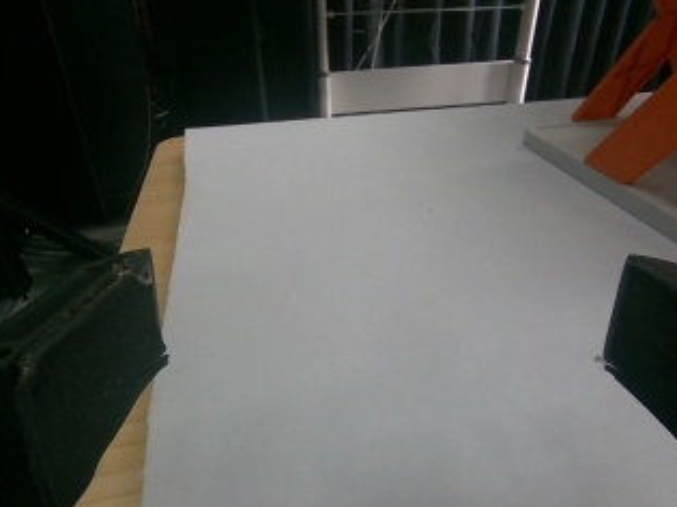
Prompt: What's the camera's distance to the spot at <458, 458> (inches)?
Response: Maybe 5.6 in.

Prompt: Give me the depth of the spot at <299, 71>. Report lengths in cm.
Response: Roughly 178.5 cm.

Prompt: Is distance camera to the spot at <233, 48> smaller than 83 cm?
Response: No

